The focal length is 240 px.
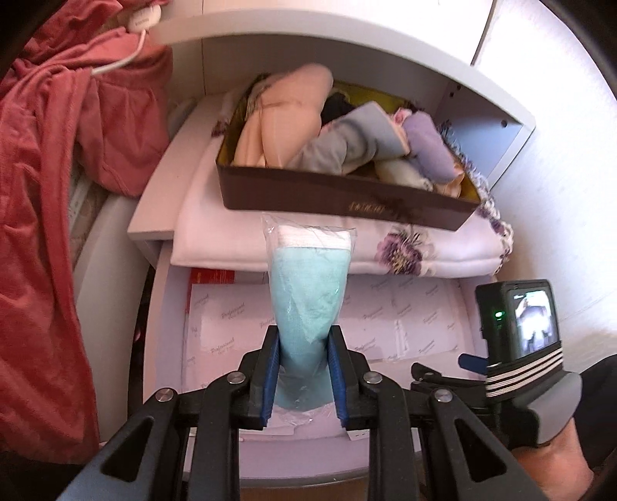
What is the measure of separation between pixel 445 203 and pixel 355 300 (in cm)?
16.9

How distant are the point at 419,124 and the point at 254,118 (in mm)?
171

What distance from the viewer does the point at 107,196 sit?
20.2cm

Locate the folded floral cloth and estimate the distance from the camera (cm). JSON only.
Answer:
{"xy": [405, 247], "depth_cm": 22.4}

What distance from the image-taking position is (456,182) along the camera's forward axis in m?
0.217

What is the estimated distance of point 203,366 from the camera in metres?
0.242

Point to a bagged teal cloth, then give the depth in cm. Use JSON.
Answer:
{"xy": [308, 293], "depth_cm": 10.5}

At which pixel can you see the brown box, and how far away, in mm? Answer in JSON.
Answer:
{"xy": [339, 200], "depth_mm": 200}

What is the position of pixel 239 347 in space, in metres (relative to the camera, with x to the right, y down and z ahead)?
(-0.078, 0.099, 0.258)

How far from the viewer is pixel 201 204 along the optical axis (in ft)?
0.665

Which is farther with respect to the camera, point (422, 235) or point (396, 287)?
point (396, 287)

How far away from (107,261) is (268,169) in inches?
7.98

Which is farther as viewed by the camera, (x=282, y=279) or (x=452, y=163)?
(x=452, y=163)

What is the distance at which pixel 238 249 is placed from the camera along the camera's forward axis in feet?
0.651

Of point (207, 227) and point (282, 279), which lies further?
point (207, 227)

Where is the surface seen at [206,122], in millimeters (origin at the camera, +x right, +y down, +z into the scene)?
(-143, -205, 277)

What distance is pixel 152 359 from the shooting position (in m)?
0.172

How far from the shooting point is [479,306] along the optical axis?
0.128m

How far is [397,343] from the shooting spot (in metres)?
0.283

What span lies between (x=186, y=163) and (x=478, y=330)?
0.483 meters
